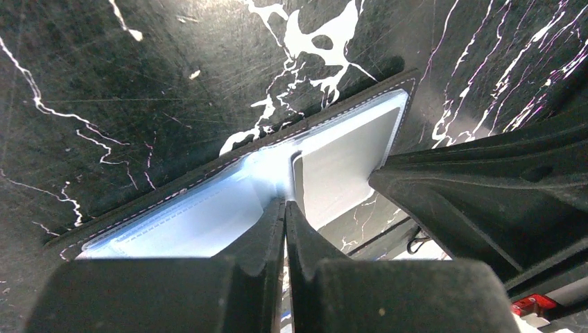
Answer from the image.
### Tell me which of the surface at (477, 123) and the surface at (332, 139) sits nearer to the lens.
The surface at (332, 139) is closer to the camera.

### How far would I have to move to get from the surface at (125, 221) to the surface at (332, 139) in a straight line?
Looks like 0.083m.

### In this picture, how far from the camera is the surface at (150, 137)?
That's 0.089m.

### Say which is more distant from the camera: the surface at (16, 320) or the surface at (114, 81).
The surface at (16, 320), I'd say.

